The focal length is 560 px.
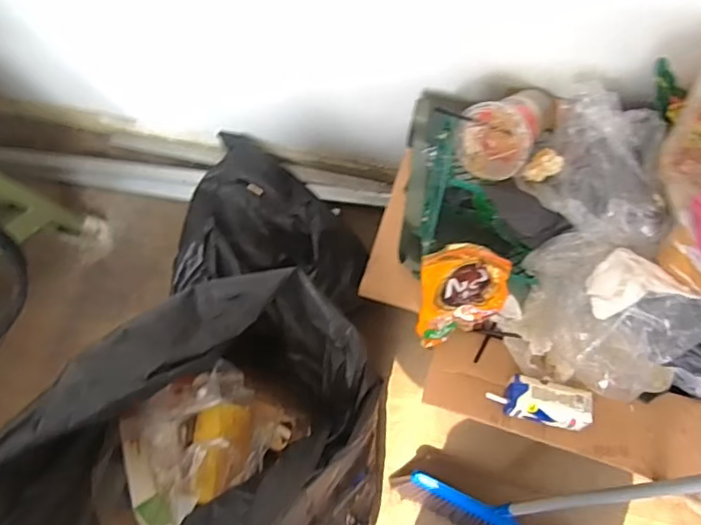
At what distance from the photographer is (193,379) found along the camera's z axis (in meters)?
0.710

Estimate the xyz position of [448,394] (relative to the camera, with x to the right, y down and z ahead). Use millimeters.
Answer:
(134, 180, 756)

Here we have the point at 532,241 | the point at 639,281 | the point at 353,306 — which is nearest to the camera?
the point at 639,281

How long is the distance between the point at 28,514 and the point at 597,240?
599 mm

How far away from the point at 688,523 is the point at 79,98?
4.840 ft

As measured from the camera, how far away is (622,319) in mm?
605

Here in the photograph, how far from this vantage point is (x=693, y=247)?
1.851 feet

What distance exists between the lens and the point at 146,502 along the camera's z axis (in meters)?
0.604

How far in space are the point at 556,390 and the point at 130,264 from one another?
91.9 cm

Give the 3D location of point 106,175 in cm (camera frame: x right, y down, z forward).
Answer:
(-55.2, -19.7, 130.4)

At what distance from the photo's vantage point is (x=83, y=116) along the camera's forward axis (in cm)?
122.6

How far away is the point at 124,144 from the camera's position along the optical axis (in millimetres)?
1278

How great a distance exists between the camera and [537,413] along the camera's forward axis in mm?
703

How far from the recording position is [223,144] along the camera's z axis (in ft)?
3.867

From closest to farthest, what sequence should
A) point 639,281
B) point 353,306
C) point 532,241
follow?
point 639,281 → point 532,241 → point 353,306

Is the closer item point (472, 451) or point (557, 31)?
point (557, 31)

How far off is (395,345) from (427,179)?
1.402 feet

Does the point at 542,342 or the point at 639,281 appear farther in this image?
the point at 542,342

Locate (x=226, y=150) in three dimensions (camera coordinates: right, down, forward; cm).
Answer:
(-25.8, -23.3, 118.2)

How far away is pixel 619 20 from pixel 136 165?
3.397 feet

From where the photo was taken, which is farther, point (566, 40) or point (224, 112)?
point (224, 112)

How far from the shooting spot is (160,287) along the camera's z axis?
1203 millimetres

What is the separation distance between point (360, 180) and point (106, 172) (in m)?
0.581
